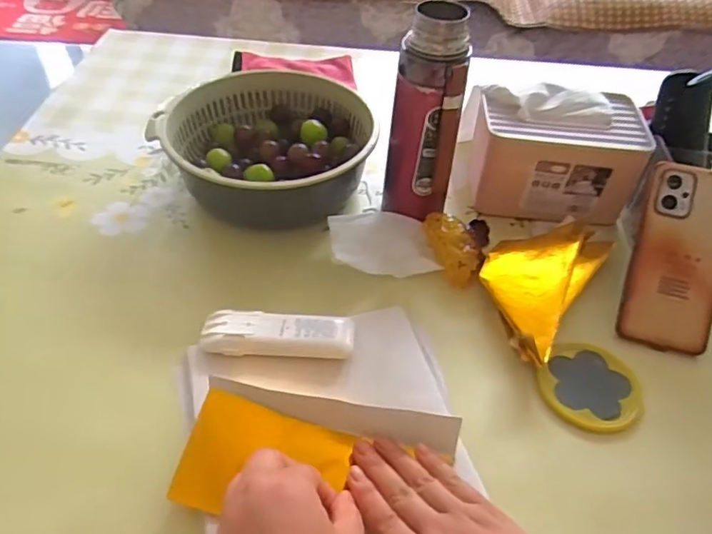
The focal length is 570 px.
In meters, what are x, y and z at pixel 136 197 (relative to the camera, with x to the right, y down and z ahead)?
(-0.242, -0.077, 0.629)

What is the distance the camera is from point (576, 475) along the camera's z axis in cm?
41.9

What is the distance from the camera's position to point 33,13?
7.161 ft

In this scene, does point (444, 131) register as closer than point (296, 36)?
Yes

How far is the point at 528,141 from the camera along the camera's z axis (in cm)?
56.8

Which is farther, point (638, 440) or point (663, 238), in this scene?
point (663, 238)

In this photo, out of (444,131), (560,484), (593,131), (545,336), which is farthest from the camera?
(593,131)

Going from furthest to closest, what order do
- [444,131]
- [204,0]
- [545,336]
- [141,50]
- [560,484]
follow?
[204,0] > [141,50] > [444,131] > [545,336] > [560,484]

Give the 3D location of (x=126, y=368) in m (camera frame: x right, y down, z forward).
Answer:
(-0.202, 0.089, 0.501)

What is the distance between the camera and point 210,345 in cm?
46.9

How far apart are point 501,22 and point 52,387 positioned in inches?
46.50

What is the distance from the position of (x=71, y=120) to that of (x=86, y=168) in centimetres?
11.4

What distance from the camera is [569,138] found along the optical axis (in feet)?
1.88

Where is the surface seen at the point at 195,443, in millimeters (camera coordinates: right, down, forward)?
(-111, 122, 395)

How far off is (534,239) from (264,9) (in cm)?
96.9

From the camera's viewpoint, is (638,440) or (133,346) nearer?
(638,440)

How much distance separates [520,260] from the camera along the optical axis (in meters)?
0.55

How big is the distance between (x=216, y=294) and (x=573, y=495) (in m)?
0.35

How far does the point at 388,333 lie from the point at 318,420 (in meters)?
0.10

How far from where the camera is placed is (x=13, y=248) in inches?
22.06

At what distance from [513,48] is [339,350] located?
1.05 m

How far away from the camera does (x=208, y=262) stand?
575 millimetres

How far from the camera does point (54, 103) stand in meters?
0.76
